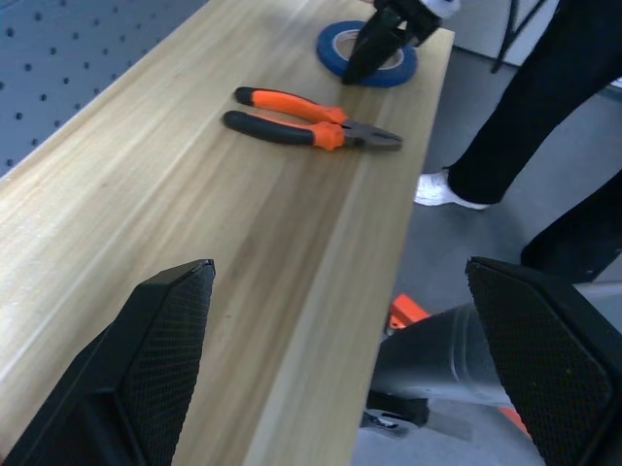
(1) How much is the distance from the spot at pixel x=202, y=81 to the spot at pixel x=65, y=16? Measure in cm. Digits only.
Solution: 12.2
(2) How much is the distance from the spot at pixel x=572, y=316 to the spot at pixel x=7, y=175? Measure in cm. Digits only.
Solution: 33.8
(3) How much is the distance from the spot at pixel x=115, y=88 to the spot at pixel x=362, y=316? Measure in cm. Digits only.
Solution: 29.0
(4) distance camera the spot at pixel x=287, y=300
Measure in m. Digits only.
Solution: 0.262
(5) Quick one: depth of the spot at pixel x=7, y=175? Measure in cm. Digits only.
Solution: 27.1
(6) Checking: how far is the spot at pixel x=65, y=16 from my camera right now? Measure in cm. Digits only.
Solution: 26.6
